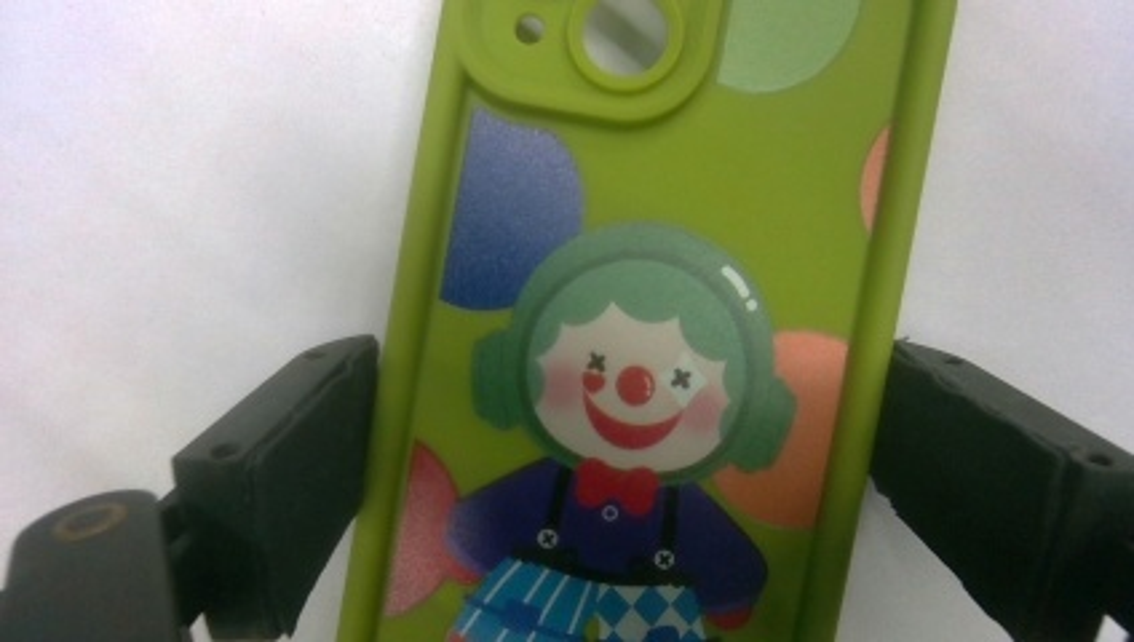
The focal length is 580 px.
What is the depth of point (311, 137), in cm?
9.9
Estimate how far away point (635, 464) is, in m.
0.080
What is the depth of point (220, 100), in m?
0.099
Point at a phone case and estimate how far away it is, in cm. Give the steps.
Pixel: (659, 223)
Edge pixels: (399, 278), (887, 362)
Span in the image = sqrt((887 - 399)^2 + (362 - 278)^2) = 495 px
Physical span: about 6.8 cm
Depth = focal length * physical span / span in the image = 580 * 6.8 / 495 = 8.0 cm
